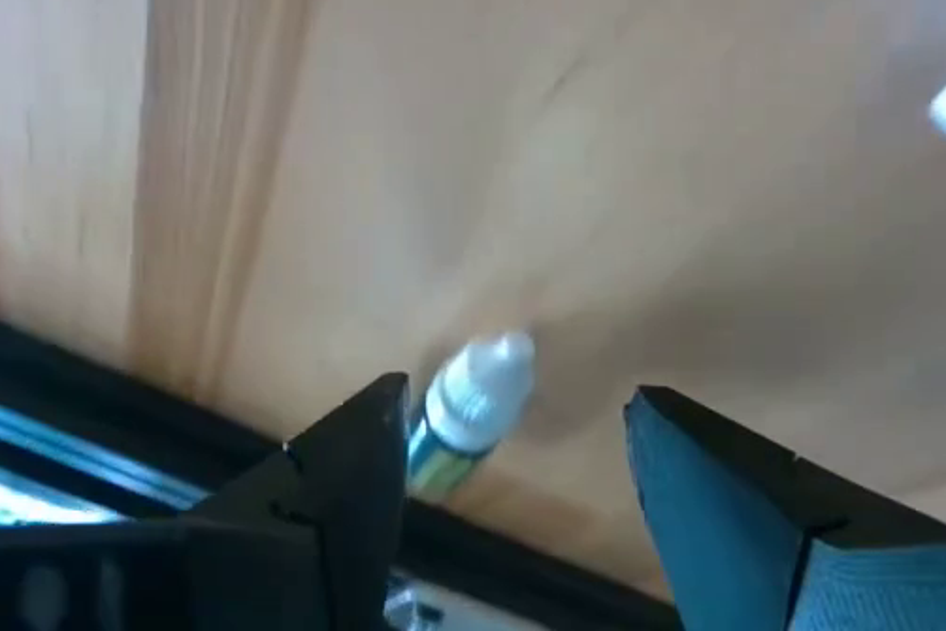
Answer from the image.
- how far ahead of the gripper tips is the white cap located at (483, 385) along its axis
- 1.2 centimeters
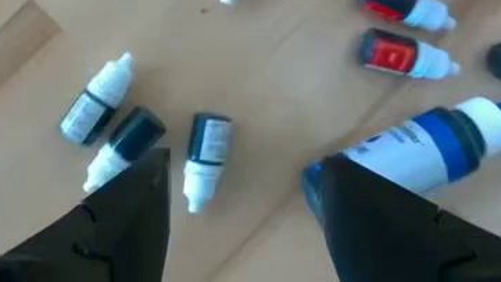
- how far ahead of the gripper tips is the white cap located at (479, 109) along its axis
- 9.9 centimeters
